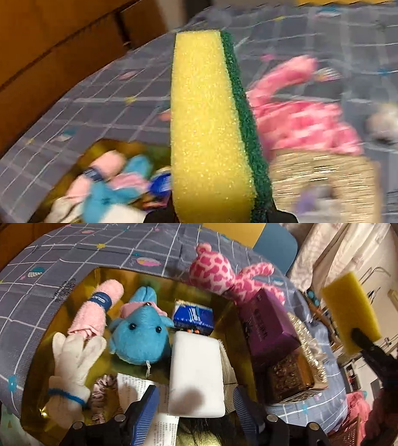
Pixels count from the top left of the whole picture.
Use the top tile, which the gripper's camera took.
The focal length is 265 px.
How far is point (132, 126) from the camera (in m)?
0.568
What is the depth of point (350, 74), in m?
0.568
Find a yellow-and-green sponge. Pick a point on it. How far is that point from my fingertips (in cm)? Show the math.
Where the fingertips would meet: pixel (221, 192), depth ≈ 12.9 cm
Yellow-and-green sponge: pixel (213, 137), depth ≈ 8.7 cm
Ahead = object depth - fingertip depth = 8.7 - 12.9 = -4.2 cm
Right of the fingertips ≈ -0.3 cm
Down from the fingertips ≈ -3.0 cm
Straight-line distance = √(ahead² + right² + down²) = √((-4.2)² + (-0.3)² + (-3.0)²) = 5.2 cm
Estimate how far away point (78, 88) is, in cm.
87.2
